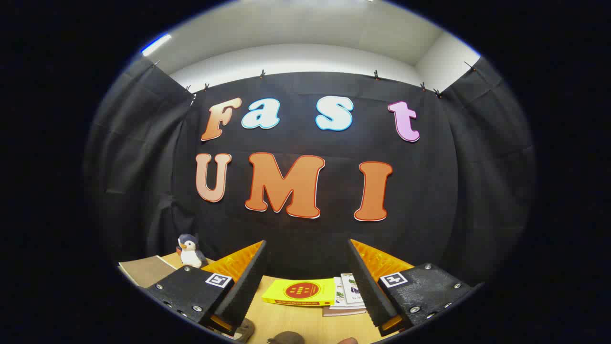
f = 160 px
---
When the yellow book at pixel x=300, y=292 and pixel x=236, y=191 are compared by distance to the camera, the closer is the yellow book at pixel x=300, y=292.
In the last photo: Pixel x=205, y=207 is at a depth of 80.0 centimetres.
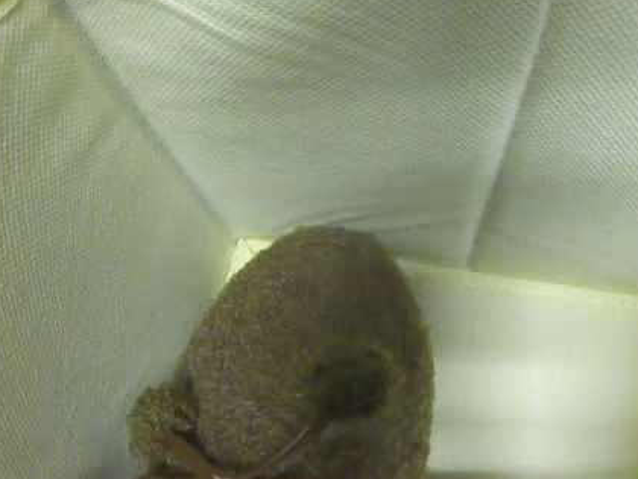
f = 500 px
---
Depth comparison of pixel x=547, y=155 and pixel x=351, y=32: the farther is pixel x=547, y=155.
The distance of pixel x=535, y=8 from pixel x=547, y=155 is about 4.8 centimetres.
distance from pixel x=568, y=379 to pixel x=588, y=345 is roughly 1.7 centimetres
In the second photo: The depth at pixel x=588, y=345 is 17.0 centimetres.
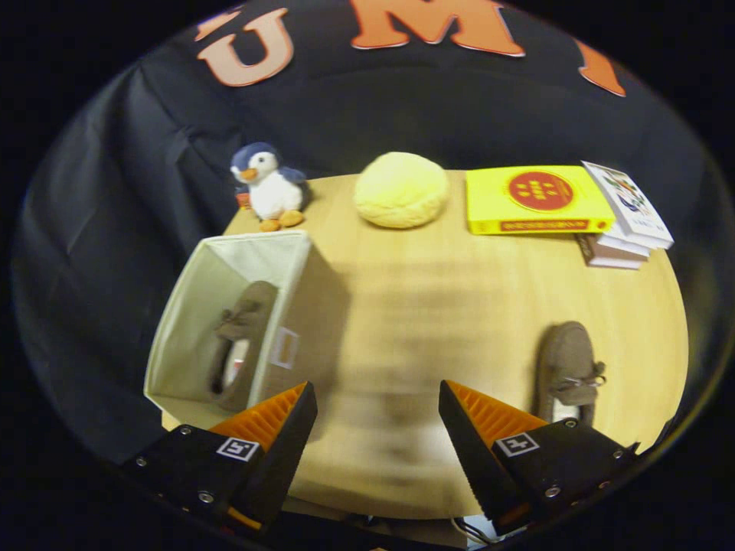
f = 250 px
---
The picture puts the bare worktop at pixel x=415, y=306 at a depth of 36.9 centimetres.
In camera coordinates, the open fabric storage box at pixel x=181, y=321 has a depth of 27.6 centimetres.
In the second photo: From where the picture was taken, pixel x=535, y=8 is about 7.3 centimetres away.
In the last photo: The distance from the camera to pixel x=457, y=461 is 21.9 centimetres.
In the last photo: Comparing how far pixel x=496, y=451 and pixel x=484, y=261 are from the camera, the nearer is pixel x=496, y=451.
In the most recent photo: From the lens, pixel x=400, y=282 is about 40.0 centimetres away.
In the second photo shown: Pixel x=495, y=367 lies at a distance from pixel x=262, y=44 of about 15.2 centimetres.
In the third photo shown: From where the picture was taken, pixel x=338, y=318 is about 34.5 centimetres away.
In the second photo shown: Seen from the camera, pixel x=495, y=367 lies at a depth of 17.6 centimetres.
